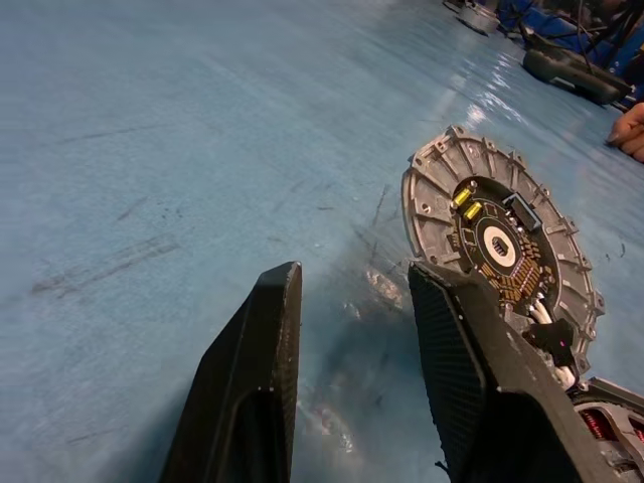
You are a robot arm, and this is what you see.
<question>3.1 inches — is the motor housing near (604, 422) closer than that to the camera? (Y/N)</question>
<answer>N</answer>
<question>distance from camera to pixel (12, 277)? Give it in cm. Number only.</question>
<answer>11.1</answer>
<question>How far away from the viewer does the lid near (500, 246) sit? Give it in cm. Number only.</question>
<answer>13.7</answer>
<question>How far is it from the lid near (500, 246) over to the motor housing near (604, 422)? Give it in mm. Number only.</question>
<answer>62</answer>
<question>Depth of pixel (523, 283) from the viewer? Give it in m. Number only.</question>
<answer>0.132</answer>
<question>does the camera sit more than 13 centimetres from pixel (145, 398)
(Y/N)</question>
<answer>N</answer>
